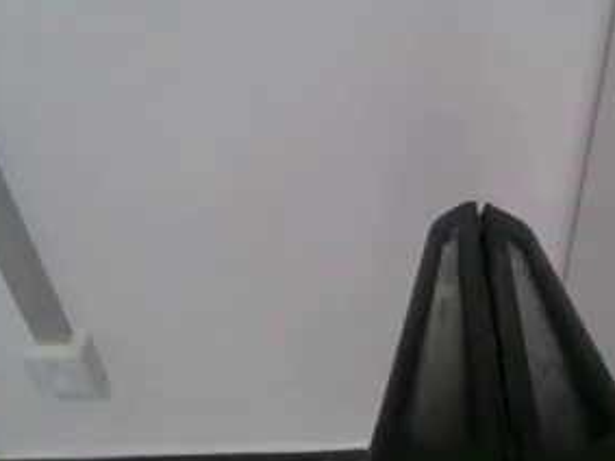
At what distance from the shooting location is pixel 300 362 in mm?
831

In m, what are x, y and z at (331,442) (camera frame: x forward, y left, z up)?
(0.931, -0.032, -0.278)

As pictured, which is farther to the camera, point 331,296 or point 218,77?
point 331,296

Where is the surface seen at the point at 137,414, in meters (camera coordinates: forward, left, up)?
(0.917, 0.206, -0.228)

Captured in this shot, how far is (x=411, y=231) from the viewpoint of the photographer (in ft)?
2.262

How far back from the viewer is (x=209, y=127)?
637 mm

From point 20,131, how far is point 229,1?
0.744 feet

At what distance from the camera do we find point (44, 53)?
610 mm

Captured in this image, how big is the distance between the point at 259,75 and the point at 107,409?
20.25 inches

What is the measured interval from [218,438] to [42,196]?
0.403 m

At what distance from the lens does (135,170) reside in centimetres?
67.3

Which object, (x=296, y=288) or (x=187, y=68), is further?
(x=296, y=288)

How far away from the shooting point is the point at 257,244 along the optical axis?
719mm

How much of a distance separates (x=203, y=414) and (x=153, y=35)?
1.632 ft

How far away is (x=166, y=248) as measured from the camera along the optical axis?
28.87 inches

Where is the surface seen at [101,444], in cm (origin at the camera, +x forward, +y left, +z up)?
(96.3, 26.3, -27.8)

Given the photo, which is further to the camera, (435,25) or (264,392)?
(264,392)

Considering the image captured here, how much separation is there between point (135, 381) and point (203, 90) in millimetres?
409

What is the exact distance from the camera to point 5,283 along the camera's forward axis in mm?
750

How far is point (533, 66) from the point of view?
56.8cm

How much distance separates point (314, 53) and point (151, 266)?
0.291 m
